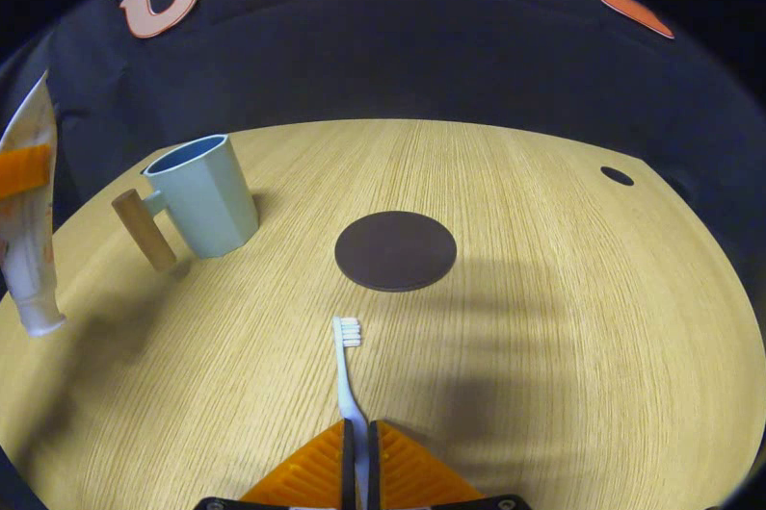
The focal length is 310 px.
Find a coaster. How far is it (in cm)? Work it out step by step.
Location: (395, 251)
Edge pixels: (334, 251), (457, 251)
Apparent span = 457 - 334 = 123 px
Physical span ≈ 8.4 cm
Distance = focal length × physical span / apparent span = 310 × 8.4 / 123 = 21.2 cm
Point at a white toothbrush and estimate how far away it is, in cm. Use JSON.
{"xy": [346, 373], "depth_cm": 15.3}
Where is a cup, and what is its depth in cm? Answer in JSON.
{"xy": [202, 194], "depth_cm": 18.3}
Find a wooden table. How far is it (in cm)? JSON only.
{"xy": [556, 344], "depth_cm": 14.5}
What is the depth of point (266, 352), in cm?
16.6
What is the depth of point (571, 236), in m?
0.199
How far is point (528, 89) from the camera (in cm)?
29.3
